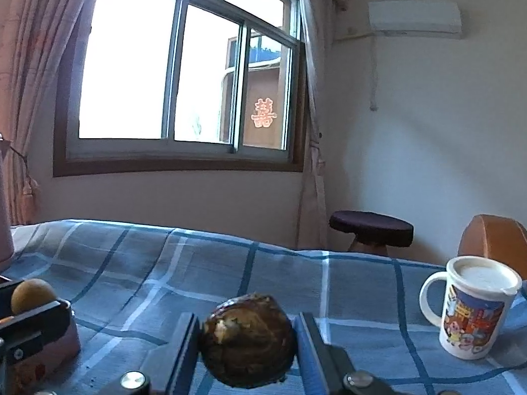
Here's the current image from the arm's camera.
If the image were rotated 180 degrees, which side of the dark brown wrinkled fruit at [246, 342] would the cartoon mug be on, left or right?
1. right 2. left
2. left
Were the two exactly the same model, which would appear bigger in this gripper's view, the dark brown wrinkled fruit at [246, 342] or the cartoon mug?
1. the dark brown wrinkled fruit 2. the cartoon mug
1. the dark brown wrinkled fruit
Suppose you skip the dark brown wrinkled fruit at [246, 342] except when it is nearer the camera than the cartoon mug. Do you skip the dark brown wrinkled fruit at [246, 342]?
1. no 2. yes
1. no
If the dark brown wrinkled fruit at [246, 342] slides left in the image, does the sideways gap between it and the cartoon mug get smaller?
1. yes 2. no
2. no
